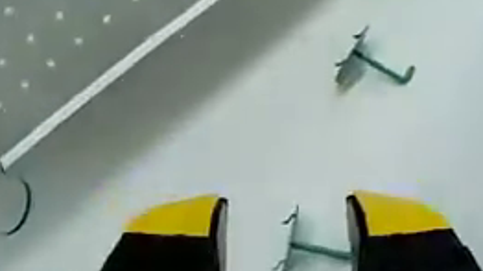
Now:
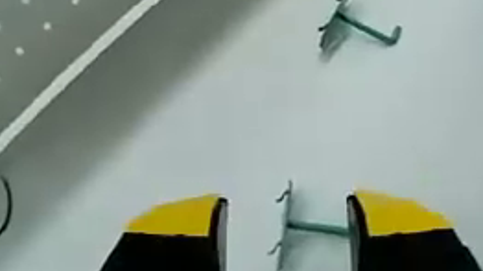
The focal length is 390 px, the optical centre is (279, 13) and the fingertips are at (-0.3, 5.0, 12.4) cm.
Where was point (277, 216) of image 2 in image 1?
[283, 238]
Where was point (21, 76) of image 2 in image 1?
[50, 86]
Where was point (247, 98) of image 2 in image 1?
[264, 125]
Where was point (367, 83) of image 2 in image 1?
[380, 117]
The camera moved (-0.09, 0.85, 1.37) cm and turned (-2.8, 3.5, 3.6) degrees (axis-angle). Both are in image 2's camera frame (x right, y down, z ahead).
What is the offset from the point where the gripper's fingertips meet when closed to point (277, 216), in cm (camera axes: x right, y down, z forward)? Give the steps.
Match in image 1: (283, 238)
Lens distortion: too large to triangulate
Estimated depth ≈ 17.4 cm
Right of the camera ≈ -0.1 cm
Down from the camera ≈ 10.0 cm
From the fingertips = (right, down, depth) − fingertips = (-0.1, 10.0, 17.4) − (-0.3, 5.0, 12.4) = (0.2, 5.0, 5.0) cm
Between the fingers? no
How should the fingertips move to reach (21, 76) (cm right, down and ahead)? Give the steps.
Match in image 1: (50, 86)
Lens distortion: too large to triangulate
Estimated depth ≈ 21.9 cm
Right of the camera ≈ -17.4 cm
Down from the camera ≈ 4.2 cm
From the fingertips = (right, down, depth) − fingertips = (-17.4, 4.2, 21.9) − (-0.3, 5.0, 12.4) = (-17.1, -0.8, 9.5) cm
Between the fingers? no
